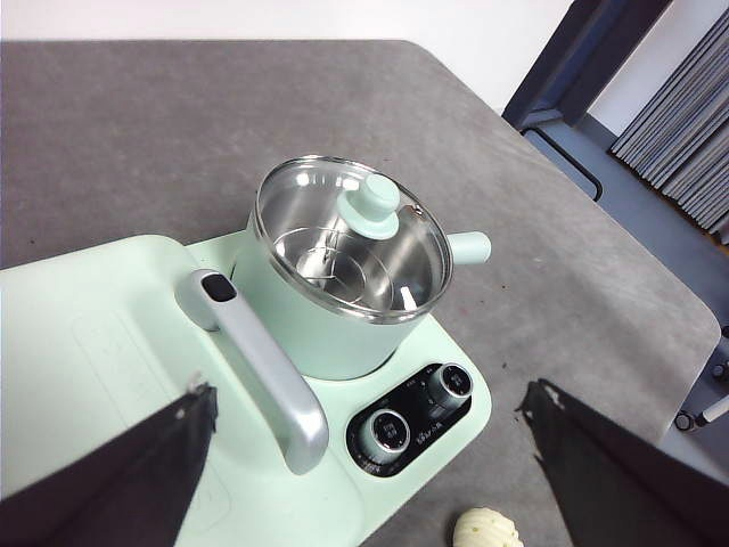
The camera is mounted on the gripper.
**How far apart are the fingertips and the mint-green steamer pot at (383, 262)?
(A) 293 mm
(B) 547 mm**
(A) 293 mm

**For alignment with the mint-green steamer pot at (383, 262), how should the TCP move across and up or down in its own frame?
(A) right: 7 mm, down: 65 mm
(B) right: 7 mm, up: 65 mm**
(A) right: 7 mm, down: 65 mm

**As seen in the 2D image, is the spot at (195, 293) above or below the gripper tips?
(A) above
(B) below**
(A) above

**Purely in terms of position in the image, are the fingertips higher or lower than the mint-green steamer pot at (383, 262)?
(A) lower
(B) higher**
(A) lower

